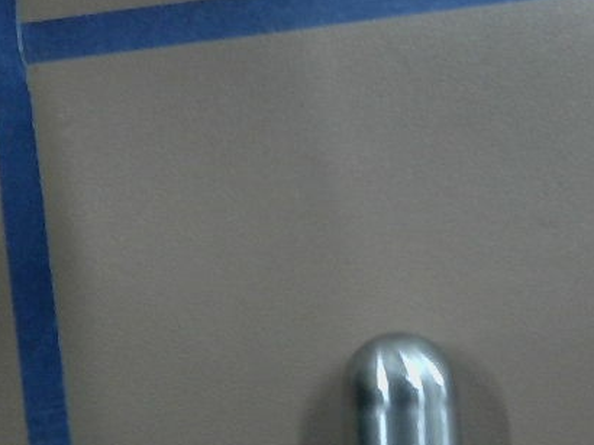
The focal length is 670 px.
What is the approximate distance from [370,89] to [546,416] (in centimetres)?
8.6

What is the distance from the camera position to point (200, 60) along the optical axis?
6.28 inches

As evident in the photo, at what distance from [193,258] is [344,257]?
35mm

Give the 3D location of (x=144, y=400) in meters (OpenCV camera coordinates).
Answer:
(-0.035, 0.041, 0.163)

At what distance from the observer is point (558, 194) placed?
152 millimetres

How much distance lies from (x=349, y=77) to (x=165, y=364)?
7.9 cm

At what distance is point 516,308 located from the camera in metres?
0.153

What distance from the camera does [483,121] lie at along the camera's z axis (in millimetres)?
153

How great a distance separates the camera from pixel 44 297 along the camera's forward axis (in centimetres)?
16.5

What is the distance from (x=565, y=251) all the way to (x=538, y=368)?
0.028m

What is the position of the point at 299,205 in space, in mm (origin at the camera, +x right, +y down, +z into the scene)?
(1, -4, 158)

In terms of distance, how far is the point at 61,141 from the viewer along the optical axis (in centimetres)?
16.3

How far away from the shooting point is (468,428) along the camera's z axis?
0.509ft

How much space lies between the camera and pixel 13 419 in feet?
0.547

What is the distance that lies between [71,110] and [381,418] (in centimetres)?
10.0

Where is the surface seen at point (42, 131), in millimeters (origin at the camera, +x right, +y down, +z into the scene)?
(-59, -22, 164)

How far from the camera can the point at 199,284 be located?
0.161 metres
